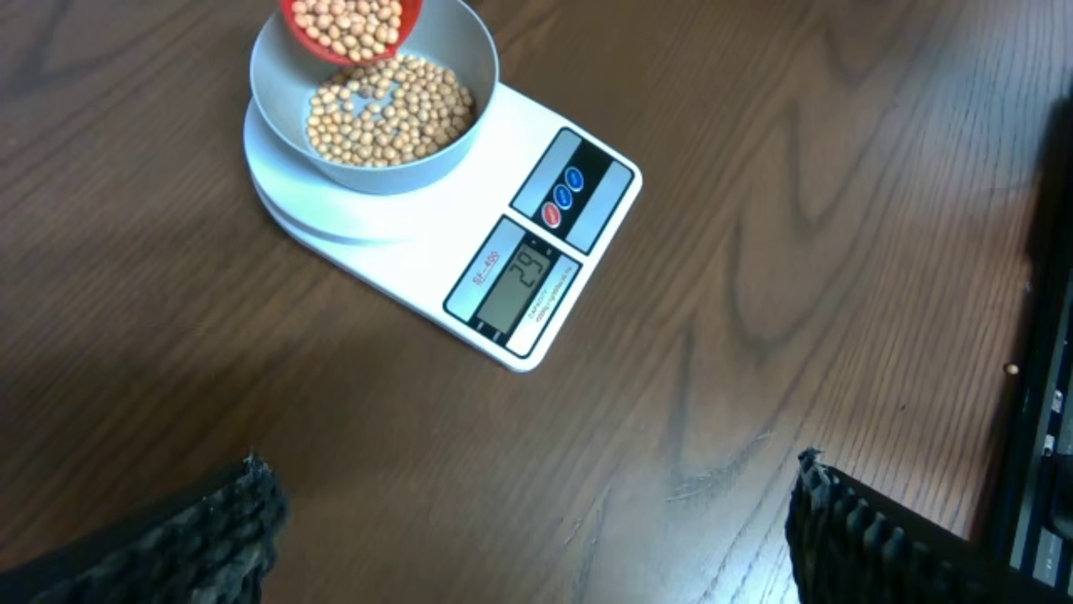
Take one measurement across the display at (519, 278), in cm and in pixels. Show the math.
Real span ~ 5.0 cm
Edges: (491, 324), (537, 252)
Apparent span = sqrt((537 - 491)**2 + (324 - 252)**2) = 85 px
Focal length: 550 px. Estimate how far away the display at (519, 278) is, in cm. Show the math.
Distance from the camera = focal length * real span / apparent span = 550 * 5.0 / 85 = 32.4 cm
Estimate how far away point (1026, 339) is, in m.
0.36
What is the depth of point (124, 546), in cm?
6.4
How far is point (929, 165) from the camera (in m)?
0.40
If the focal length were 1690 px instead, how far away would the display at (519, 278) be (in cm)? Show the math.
Distance from the camera = focal length * real span / apparent span = 1690 * 5.0 / 85 = 99.4 cm
